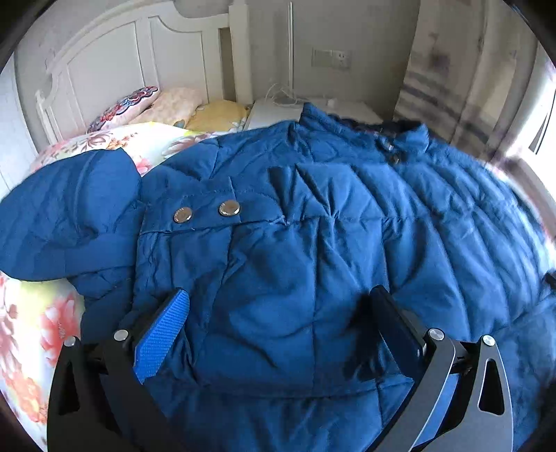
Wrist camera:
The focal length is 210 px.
measured depth of the spot at <150, 340> (metres):
0.064
the spot at <399, 357> → the spot at <245, 225> length (metres):
0.107
estimated 3D distance, the spot at <366, 391> to the spot at <154, 203> (metres):
0.188
less depth (the spot at <245, 225> vs the spot at <319, 288>):
spot at <319, 288>
estimated 3D distance, the spot at <160, 235> to the spot at <150, 340> (metres):
0.076
shallower of the spot at <160, 235> and the spot at <366, 391>:
spot at <366, 391>
the spot at <399, 357> camera range (metres):
0.069
